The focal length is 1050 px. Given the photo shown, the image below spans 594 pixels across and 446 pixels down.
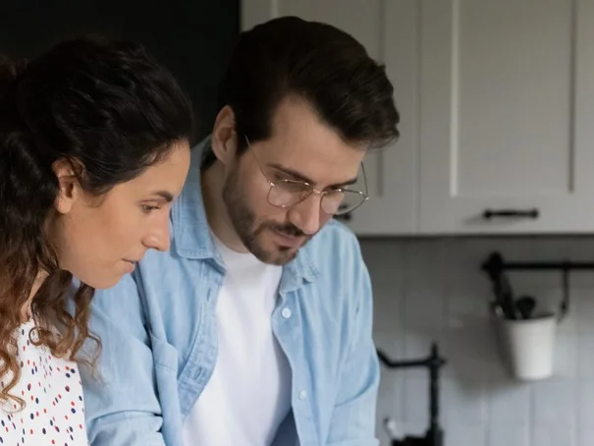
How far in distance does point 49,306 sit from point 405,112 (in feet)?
4.25

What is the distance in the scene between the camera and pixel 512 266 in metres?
2.54

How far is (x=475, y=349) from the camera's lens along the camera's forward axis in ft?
8.47

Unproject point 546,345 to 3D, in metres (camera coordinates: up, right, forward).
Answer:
(-0.29, 0.58, 2.47)

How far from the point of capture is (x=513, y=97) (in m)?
2.25

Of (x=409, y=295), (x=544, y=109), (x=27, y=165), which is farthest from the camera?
(x=409, y=295)

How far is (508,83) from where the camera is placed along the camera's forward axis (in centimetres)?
225

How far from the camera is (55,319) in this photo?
1205mm

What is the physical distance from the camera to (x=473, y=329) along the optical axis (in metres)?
2.58

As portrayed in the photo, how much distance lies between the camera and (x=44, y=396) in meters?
1.11

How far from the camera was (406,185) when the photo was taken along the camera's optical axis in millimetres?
2327

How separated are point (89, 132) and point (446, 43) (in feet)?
4.70

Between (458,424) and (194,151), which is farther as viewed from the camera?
(458,424)

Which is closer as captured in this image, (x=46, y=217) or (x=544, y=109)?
(x=46, y=217)

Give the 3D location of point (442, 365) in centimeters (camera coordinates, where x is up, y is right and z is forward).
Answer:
(-35, 36, 258)

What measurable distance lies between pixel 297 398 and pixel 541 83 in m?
1.07

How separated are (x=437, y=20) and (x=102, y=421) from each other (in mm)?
1382

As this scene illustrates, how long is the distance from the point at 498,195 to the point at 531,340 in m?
0.41

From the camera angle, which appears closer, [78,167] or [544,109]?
[78,167]

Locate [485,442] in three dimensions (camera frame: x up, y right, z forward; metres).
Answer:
(-0.54, 0.46, 2.58)

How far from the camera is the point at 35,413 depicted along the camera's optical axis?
42.2 inches

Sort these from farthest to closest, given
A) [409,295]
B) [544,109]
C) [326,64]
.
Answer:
[409,295] > [544,109] > [326,64]

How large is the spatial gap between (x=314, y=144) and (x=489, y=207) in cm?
101
